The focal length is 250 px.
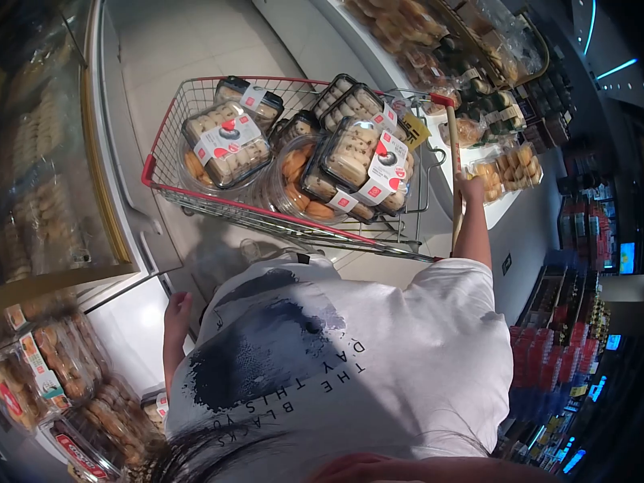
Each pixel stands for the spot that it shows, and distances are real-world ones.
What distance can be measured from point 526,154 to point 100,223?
67.74 inches

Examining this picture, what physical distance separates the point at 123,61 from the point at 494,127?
2193 millimetres

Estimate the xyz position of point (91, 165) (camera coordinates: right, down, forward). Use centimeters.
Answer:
(-62.1, -21.0, 42.9)

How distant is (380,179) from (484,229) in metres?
0.243

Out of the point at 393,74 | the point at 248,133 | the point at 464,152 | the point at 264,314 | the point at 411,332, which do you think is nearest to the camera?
the point at 411,332

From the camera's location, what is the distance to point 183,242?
1.146 metres

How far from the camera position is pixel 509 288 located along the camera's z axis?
2.053m

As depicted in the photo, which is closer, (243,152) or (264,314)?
(264,314)

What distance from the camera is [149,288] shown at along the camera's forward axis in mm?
528

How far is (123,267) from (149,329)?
18.2 cm

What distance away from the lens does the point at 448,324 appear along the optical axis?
22.4 cm

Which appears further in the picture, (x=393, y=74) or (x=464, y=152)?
(x=464, y=152)

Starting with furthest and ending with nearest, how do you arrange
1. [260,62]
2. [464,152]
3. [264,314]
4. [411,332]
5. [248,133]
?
[260,62] > [464,152] > [248,133] > [264,314] > [411,332]

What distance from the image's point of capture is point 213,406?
0.632 feet

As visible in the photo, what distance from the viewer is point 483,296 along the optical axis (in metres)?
0.286

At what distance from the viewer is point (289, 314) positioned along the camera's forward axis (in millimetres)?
255

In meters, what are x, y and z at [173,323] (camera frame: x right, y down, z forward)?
(-0.280, 0.159, 0.391)

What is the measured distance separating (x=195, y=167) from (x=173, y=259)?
0.705 m

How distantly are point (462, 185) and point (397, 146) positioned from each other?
19.4cm

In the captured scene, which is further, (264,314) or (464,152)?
(464,152)

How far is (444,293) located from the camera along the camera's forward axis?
11.06 inches

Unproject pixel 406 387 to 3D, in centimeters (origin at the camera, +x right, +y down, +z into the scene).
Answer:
(7.5, 12.4, 17.5)

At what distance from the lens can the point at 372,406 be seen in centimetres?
16.9
